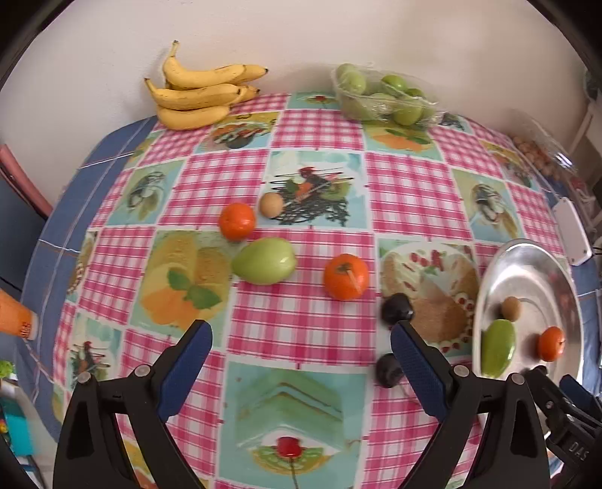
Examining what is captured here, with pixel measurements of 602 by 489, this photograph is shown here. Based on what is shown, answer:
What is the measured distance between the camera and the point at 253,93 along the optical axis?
351mm

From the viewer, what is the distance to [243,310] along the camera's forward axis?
0.19m

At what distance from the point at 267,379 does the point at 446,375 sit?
140 millimetres

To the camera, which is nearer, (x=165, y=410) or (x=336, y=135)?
(x=165, y=410)

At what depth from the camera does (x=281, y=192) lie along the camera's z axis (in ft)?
0.82

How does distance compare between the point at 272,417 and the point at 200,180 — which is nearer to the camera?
the point at 272,417

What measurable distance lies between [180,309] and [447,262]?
267mm

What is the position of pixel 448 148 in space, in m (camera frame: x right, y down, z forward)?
(0.231, -0.171, 0.275)

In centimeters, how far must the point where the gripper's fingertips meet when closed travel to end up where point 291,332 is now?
5.9

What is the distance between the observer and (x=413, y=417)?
141mm

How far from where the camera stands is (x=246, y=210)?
0.675ft

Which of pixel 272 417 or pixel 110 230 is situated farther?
pixel 110 230

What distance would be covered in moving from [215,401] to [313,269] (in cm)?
14.6

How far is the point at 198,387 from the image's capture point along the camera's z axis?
16.3 centimetres

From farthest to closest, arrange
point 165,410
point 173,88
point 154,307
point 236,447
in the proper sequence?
point 173,88 > point 154,307 > point 236,447 > point 165,410

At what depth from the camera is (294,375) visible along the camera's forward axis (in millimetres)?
167

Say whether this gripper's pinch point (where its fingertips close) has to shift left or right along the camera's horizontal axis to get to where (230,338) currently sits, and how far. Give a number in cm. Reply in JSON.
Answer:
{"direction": "left", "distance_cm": 5.9}

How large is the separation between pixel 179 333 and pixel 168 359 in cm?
13.1

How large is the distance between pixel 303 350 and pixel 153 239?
209 mm

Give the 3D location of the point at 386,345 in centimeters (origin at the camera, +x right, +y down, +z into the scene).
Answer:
(7.2, 7.2, 17.2)

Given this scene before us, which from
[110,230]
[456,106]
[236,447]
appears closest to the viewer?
[236,447]

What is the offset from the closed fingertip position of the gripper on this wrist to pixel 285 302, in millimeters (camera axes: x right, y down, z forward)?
(-12, 3, 64)

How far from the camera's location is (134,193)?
277 mm

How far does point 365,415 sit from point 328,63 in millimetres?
516

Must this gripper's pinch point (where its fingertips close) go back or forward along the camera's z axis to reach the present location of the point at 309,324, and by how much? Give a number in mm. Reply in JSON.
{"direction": "forward", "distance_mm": 55}

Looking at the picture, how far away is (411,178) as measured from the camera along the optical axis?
249 millimetres

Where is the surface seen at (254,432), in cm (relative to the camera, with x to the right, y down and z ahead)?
(-3.7, 14.0, 14.5)
